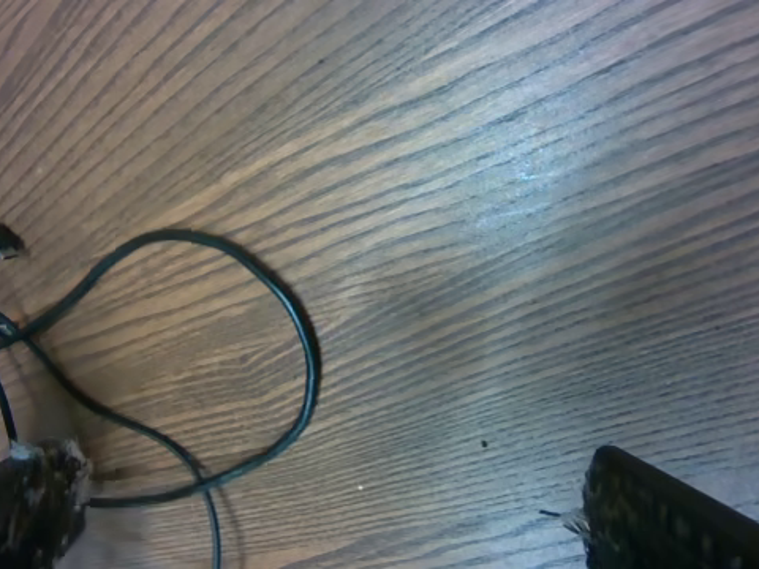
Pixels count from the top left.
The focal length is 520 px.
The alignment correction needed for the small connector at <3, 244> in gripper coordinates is 7.1 inches left and 0.9 inches down.
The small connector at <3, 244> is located 10.2 inches from the end effector's fingertips.
